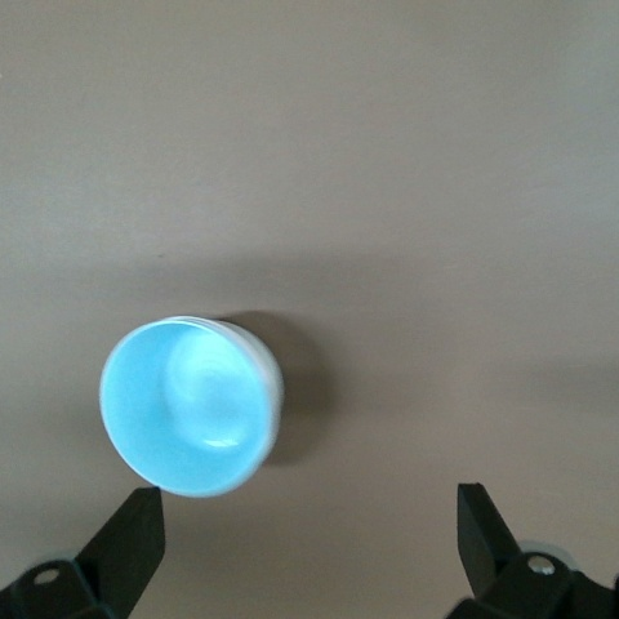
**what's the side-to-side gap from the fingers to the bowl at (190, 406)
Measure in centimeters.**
Probably 10.0 cm to the left.

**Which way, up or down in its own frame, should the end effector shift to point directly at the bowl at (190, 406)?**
Go down.

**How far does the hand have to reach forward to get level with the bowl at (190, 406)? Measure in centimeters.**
20.2 cm more.

